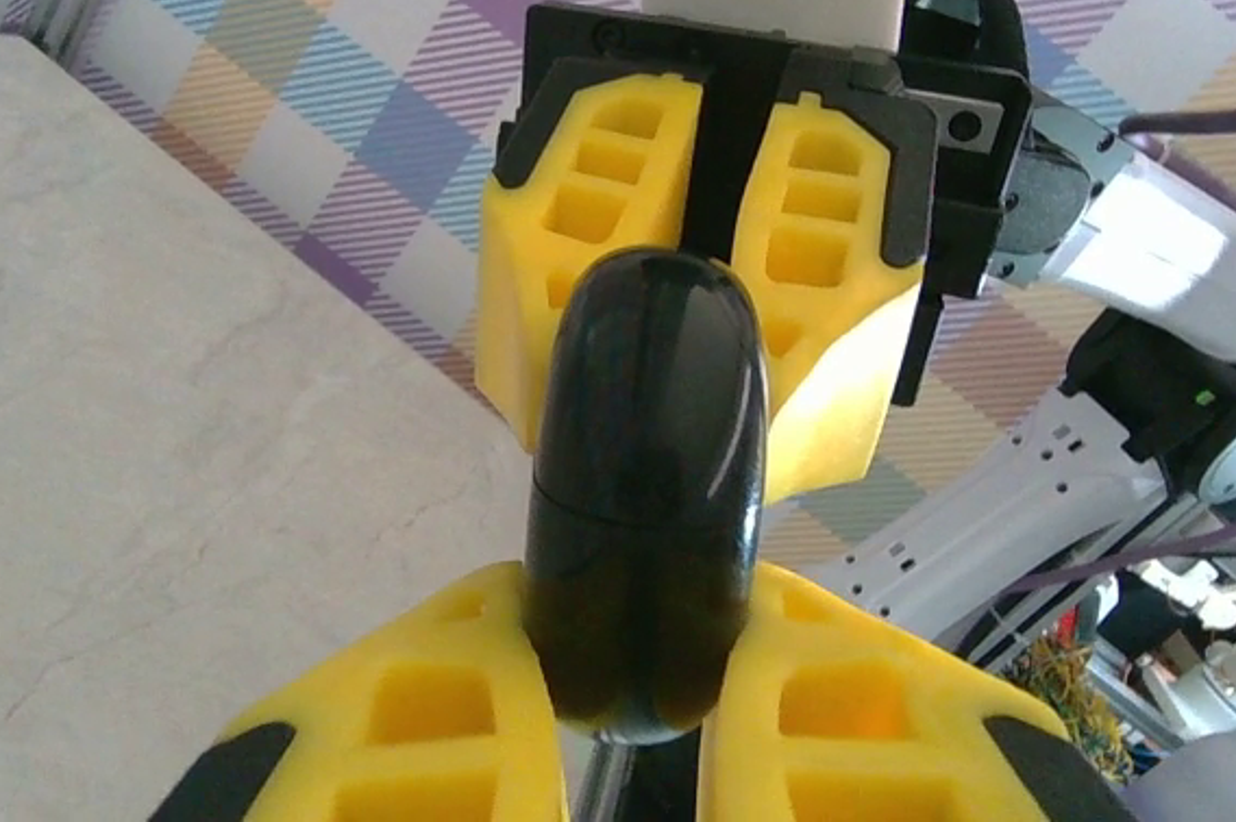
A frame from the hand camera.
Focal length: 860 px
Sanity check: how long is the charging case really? 0.043 meters
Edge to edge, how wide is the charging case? 0.019 meters
